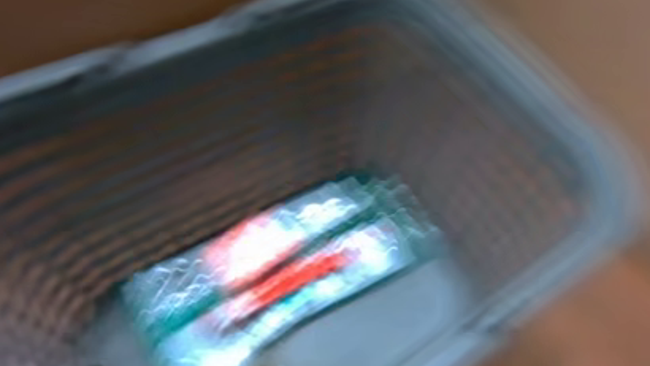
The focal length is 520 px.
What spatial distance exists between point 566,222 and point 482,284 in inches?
6.00

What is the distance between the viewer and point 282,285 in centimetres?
52.2

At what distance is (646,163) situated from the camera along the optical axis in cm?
53.4

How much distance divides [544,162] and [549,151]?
0.012 meters

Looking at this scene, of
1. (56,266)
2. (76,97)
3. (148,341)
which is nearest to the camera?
(76,97)

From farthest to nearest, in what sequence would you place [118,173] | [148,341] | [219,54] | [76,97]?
[148,341]
[118,173]
[219,54]
[76,97]

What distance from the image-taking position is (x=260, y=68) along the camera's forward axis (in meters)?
0.432

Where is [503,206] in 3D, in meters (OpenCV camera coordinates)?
(0.159, 0.021, 0.442)

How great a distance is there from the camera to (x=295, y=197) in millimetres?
587

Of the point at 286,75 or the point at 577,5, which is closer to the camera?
the point at 286,75

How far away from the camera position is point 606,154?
1.133ft

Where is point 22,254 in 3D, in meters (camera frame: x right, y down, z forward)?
(-0.230, 0.056, 0.422)

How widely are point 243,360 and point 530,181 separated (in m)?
0.308

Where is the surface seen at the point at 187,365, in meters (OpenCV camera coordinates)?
(-0.126, 0.170, 0.488)

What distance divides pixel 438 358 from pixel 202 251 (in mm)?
328

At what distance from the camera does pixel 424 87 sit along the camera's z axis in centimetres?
47.2

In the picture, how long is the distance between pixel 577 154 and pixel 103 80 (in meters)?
0.331

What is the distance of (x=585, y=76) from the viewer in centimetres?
55.4

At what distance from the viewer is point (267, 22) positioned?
40.3 cm

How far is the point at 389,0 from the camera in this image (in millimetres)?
438

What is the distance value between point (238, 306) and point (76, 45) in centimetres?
26.9

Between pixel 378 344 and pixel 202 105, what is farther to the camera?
pixel 378 344
